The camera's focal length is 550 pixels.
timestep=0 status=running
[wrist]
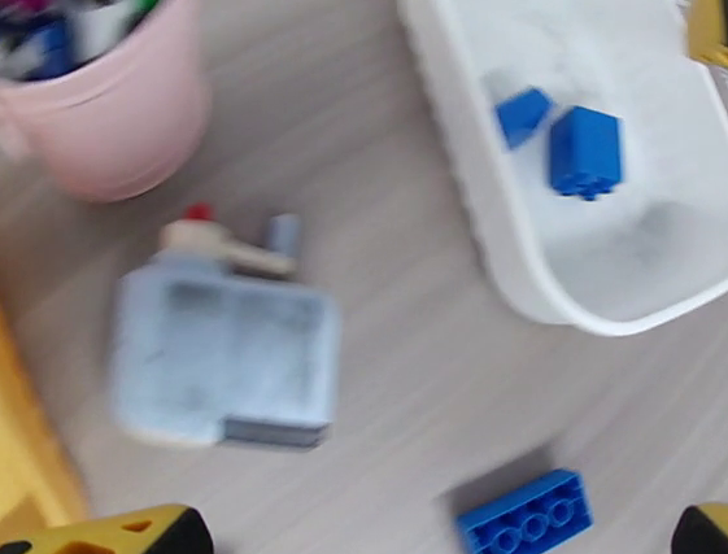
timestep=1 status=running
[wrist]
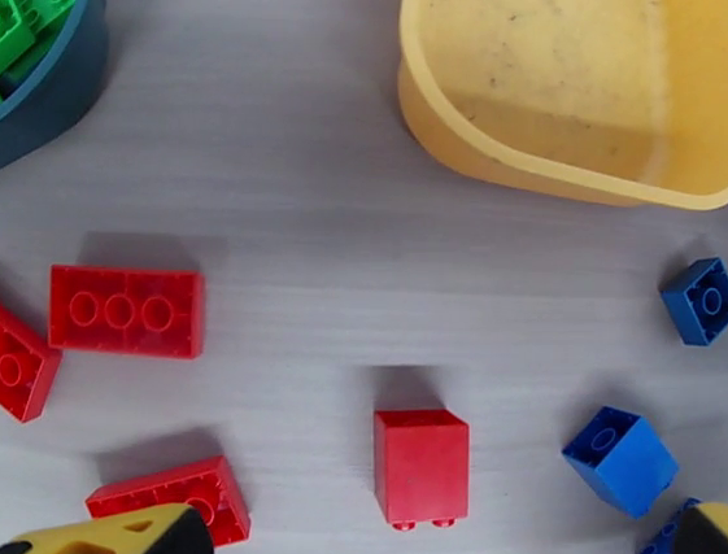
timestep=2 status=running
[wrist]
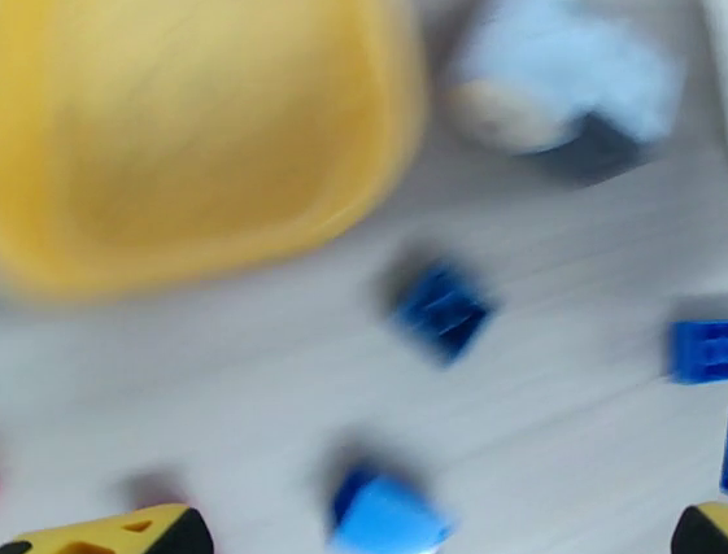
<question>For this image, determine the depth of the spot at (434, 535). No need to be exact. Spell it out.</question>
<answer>eight inches</answer>
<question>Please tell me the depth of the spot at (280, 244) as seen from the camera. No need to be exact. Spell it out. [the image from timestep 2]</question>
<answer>six inches</answer>
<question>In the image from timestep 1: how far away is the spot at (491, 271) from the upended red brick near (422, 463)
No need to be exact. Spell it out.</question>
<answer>three inches</answer>
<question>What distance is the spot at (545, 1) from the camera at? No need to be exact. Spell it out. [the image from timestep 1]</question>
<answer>ten inches</answer>
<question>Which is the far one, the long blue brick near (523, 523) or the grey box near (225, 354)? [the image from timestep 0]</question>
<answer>the long blue brick</answer>
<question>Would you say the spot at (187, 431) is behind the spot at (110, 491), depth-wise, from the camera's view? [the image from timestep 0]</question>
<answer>nope</answer>
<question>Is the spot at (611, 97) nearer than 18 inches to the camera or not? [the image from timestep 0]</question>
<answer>yep</answer>
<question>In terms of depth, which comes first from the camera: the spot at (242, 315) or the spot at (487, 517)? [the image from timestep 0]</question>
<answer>the spot at (242, 315)</answer>
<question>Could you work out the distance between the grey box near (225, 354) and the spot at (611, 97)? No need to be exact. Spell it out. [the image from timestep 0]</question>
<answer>eleven inches</answer>
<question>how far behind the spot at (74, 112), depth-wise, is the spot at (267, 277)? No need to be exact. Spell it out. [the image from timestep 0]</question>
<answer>three inches</answer>
